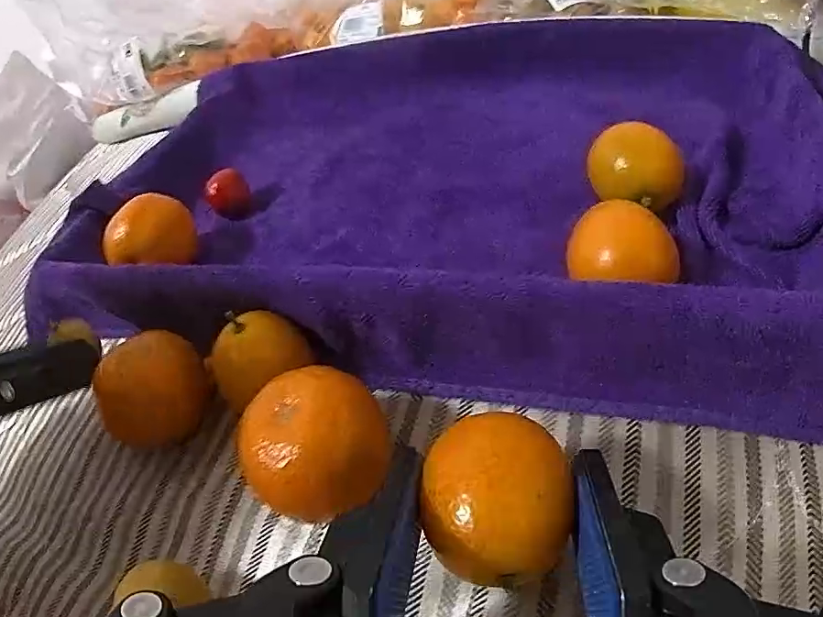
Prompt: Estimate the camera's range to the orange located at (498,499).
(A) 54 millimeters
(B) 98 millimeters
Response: (B)

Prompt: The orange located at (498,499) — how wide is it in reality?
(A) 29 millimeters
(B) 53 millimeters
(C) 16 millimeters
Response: (A)

